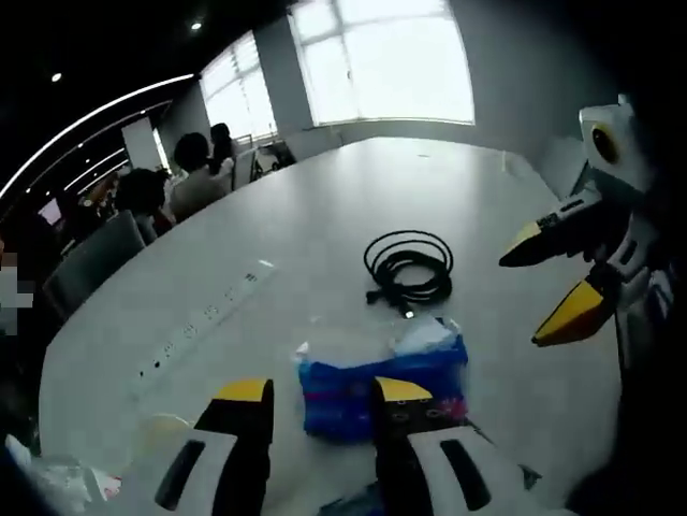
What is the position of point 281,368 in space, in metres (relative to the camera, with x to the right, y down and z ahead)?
(-0.058, 0.104, 0.229)

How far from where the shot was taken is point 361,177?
63.2 cm

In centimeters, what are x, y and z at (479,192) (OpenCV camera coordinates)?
(35.2, -19.4, 44.6)

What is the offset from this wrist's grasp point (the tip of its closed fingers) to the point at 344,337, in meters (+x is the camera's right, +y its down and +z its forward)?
(0.013, 0.020, 0.120)

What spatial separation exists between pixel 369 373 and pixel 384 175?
0.592 metres

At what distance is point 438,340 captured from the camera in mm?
163

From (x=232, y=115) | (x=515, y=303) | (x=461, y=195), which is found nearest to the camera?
(x=515, y=303)

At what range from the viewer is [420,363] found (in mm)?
158

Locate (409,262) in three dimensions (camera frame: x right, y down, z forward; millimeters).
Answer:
(106, -14, 310)

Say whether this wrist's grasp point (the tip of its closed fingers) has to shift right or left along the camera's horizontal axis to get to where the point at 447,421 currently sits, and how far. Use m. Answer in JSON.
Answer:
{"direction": "right", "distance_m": 0.042}

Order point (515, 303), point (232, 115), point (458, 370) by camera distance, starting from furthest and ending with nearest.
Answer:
point (232, 115)
point (515, 303)
point (458, 370)

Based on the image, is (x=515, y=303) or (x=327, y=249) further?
(x=327, y=249)

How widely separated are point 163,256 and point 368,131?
2.079 metres

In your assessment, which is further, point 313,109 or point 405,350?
point 313,109

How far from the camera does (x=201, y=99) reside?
2580mm

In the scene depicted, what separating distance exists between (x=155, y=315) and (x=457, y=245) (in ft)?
1.884

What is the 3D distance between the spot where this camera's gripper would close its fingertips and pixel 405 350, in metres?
0.075

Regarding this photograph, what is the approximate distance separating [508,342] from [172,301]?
55.0cm

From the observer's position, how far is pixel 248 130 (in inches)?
106.58

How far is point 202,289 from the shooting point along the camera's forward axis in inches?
14.83

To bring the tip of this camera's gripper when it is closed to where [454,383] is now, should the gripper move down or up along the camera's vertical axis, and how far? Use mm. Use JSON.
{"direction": "down", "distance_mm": 39}

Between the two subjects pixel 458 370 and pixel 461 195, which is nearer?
pixel 458 370

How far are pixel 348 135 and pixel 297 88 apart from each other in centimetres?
87.3

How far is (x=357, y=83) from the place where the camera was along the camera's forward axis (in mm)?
1626

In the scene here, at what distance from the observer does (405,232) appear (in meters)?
0.361

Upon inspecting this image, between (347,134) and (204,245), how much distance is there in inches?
82.27

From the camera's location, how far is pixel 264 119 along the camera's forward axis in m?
2.458
